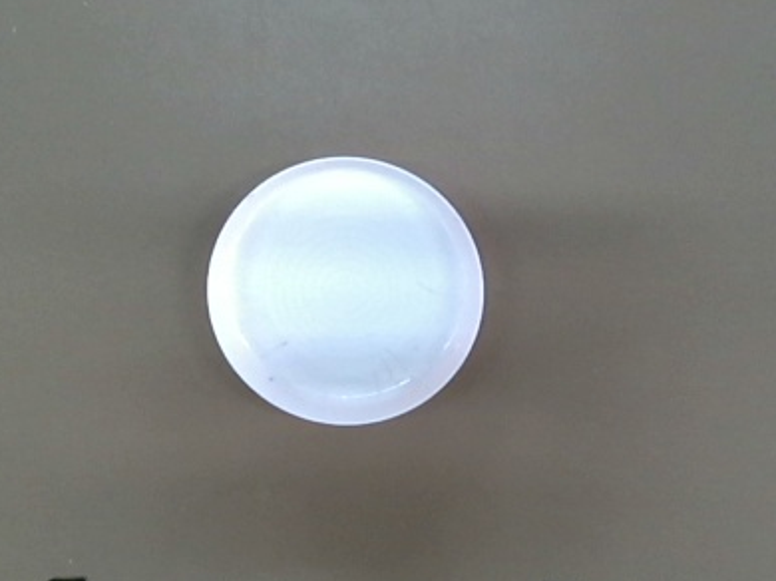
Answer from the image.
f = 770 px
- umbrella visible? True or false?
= False
